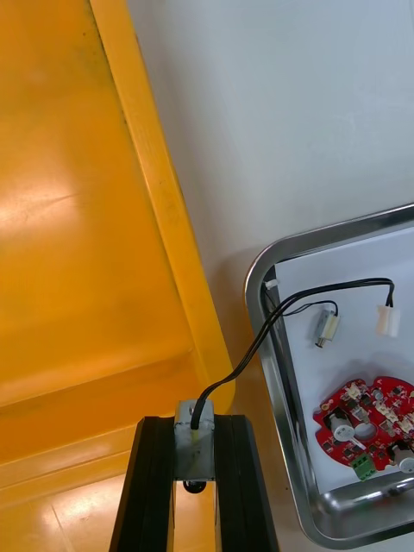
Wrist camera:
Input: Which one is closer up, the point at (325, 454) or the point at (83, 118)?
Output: the point at (83, 118)
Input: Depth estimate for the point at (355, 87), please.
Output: about 23.7 cm
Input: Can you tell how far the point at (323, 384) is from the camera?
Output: about 27.2 cm
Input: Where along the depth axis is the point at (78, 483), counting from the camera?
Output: about 20.2 cm
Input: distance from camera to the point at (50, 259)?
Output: about 24.2 cm
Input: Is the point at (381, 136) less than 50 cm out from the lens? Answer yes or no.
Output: yes
